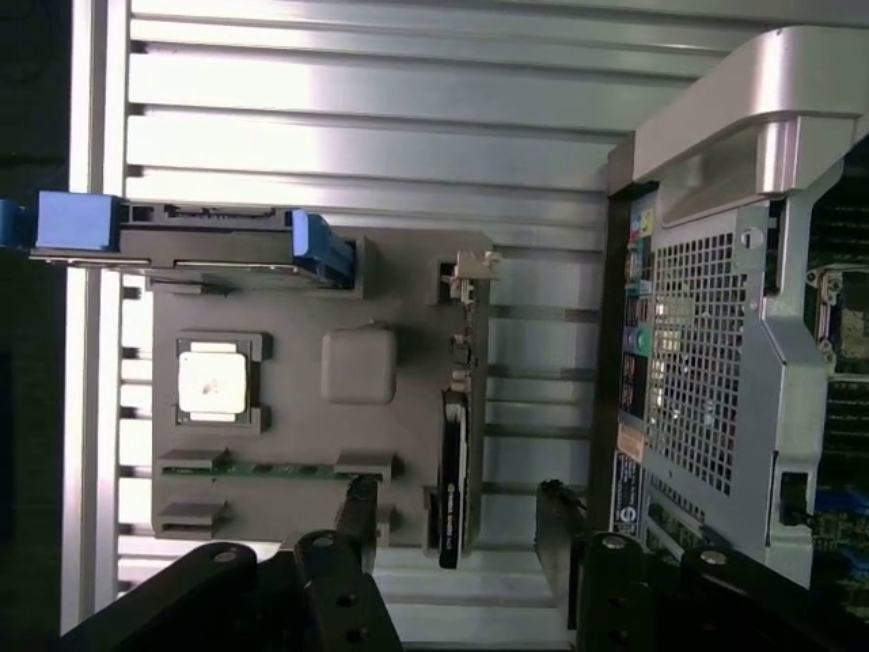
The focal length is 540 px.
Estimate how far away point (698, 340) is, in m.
0.251
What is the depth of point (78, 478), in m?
0.357
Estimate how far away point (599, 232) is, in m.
0.355
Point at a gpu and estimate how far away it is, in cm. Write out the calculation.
Location: (452, 467)
Opposite edges: (452, 568), (455, 390)
Span in pixels = sqrt((455 - 452)**2 + (568 - 390)**2) = 178 px
Actual span ~ 9.5 cm
Depth = focal length * actual span / span in pixels = 540 * 9.5 / 178 = 28.8 cm
